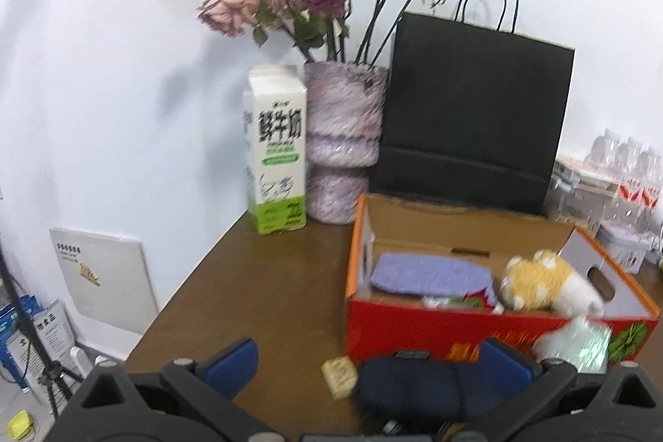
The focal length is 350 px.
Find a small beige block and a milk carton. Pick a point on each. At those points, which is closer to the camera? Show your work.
Small beige block: at (341, 370), depth ≈ 26.8 cm
Milk carton: at (277, 160), depth ≈ 43.7 cm
Compare the depths: 26.8 < 43.7
Closer to the camera: small beige block
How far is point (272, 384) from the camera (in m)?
0.262
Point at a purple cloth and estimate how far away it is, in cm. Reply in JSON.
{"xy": [428, 273], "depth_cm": 39.5}
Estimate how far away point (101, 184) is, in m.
0.643
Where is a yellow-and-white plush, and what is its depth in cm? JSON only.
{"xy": [544, 281], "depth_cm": 35.2}
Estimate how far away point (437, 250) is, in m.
0.482
